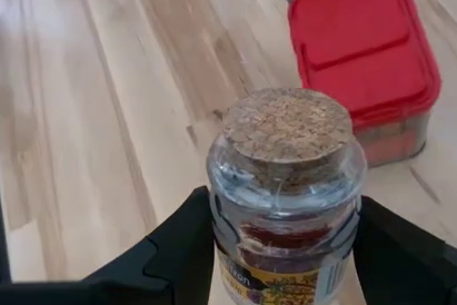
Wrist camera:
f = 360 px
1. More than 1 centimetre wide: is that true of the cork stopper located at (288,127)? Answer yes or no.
Yes
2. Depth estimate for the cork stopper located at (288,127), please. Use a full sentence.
Along the camera's viewing axis, the cork stopper located at (288,127) is 81 millimetres out.
